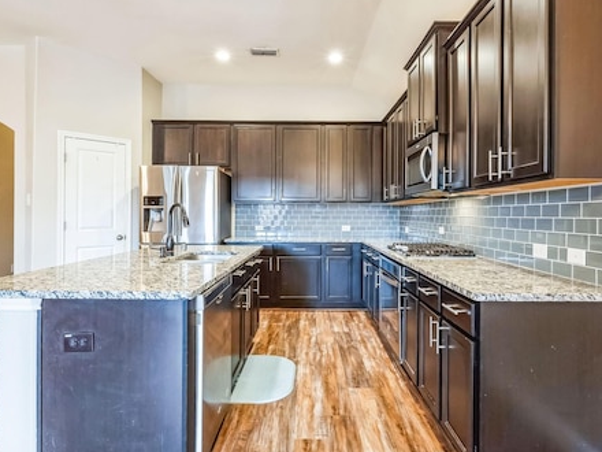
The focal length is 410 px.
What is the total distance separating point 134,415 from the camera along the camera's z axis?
65.9 inches

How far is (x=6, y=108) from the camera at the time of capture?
467 centimetres

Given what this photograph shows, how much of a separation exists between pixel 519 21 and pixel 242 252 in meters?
2.37

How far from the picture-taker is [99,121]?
4.74 metres

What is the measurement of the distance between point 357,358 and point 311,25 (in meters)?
3.03

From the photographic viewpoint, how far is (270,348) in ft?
12.1

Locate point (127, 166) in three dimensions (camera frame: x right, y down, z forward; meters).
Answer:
(-2.03, -0.70, 4.92)

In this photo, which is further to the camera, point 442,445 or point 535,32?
point 442,445

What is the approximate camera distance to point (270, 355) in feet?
11.5

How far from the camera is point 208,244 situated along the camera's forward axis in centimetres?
477

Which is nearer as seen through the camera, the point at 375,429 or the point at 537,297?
the point at 537,297

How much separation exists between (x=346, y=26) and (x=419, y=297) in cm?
266

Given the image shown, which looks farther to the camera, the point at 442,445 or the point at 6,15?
the point at 6,15

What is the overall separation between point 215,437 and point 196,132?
4043mm

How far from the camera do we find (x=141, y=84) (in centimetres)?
496

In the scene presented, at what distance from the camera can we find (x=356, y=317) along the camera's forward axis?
4847 millimetres

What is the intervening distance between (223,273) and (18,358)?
904 mm

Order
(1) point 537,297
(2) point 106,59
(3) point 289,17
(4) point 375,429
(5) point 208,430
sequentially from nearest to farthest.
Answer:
1. (1) point 537,297
2. (5) point 208,430
3. (4) point 375,429
4. (3) point 289,17
5. (2) point 106,59

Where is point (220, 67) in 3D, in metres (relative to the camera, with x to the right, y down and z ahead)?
(-0.94, -1.87, 4.90)

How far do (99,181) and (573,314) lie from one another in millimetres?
4701

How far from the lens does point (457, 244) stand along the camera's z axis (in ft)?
11.6

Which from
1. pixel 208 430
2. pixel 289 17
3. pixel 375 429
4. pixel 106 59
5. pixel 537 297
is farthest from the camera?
pixel 106 59

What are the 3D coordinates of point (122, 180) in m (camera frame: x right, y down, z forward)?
(-2.09, -0.54, 4.91)
